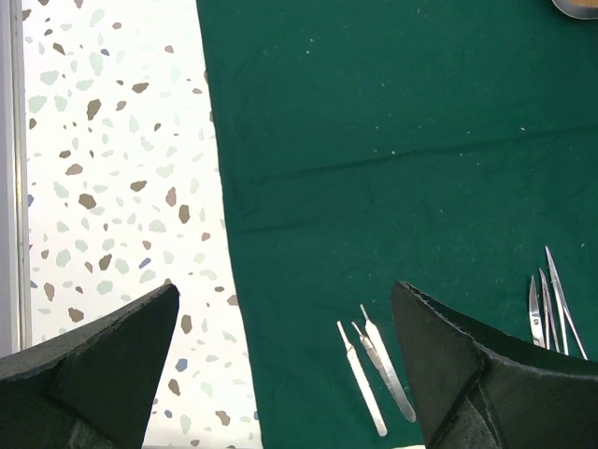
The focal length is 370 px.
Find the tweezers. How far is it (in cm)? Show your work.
Pixel: (372, 343)
Endpoints: (365, 327), (412, 422)
Size in pixels = sqrt((412 - 365)^2 + (422 - 327)^2) = 106 px
Real size: about 10.8 cm
Distance from the camera = focal length * real size / size in pixels = 370 * 10.8 / 106 = 37.7 cm
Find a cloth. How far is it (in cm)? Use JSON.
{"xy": [405, 140], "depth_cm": 36.9}
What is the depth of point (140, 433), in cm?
11.2
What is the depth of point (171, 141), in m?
0.392
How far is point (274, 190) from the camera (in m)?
0.381
